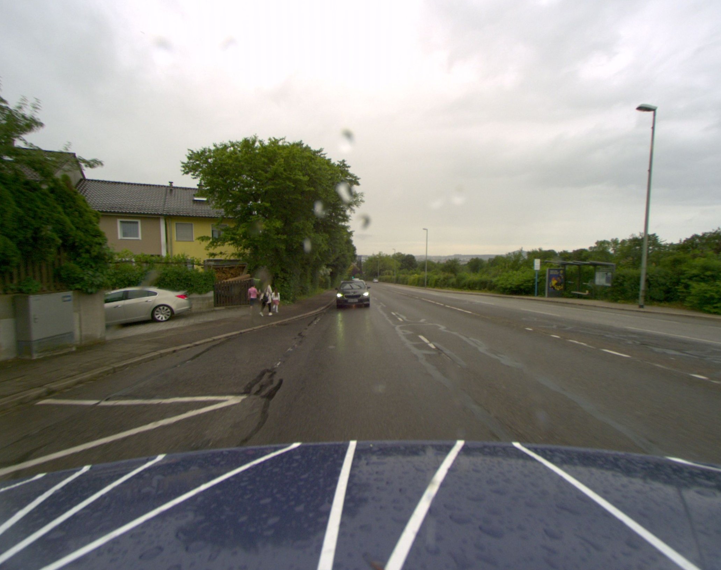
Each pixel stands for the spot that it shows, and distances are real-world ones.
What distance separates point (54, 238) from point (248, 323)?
6447mm

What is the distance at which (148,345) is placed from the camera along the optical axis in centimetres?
794

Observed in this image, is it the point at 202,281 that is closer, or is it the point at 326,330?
the point at 326,330

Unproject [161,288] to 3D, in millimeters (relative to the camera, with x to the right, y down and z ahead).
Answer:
(-8787, 142, 13805)

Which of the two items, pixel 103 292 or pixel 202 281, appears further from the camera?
pixel 202 281

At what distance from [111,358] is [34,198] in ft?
11.4

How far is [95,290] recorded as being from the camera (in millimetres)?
7038

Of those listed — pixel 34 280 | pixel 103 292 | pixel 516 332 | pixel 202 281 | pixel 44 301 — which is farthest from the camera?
pixel 202 281

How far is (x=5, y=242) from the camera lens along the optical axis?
5401 millimetres

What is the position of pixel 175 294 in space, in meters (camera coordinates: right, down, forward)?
(-7.33, 0.38, 12.36)

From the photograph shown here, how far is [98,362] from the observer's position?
20.7ft

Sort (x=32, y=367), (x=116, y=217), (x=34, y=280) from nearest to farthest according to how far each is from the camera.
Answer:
(x=32, y=367) → (x=34, y=280) → (x=116, y=217)

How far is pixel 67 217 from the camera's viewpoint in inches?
260

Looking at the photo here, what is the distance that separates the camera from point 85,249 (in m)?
6.76

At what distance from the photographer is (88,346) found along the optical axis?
7.17 m

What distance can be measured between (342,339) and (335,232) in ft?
71.0

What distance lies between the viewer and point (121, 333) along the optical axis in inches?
435

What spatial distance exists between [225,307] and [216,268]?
238 centimetres

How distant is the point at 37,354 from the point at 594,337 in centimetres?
1281

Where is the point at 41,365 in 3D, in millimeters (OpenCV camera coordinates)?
(-6066, 1526, 5919)

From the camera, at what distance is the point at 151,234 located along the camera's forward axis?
22.9 metres

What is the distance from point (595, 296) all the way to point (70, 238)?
27898 mm

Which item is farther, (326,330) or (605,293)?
(605,293)
